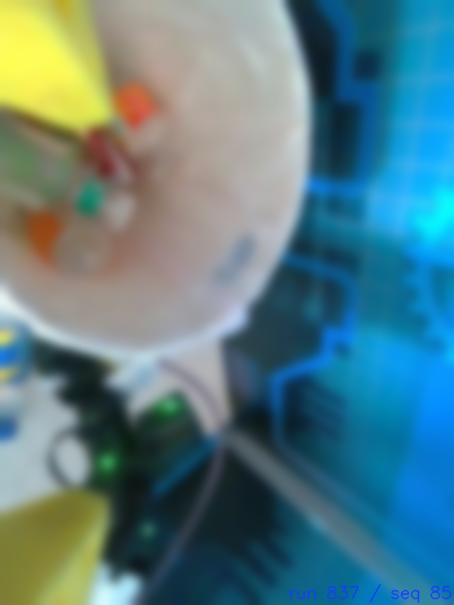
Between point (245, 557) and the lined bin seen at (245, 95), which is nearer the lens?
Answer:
lined bin seen at (245, 95)
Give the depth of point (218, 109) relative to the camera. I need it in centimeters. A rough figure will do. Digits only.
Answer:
34
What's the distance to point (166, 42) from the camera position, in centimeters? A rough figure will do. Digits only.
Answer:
31
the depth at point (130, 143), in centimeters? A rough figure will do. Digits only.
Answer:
39
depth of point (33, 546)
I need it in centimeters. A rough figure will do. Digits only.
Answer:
7
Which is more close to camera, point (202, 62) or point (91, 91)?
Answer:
point (91, 91)
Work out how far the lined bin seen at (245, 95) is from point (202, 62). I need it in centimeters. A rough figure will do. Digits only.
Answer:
5
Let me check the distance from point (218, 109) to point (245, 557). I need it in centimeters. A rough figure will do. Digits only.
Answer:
79
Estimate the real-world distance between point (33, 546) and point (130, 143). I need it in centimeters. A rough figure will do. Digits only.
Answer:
39
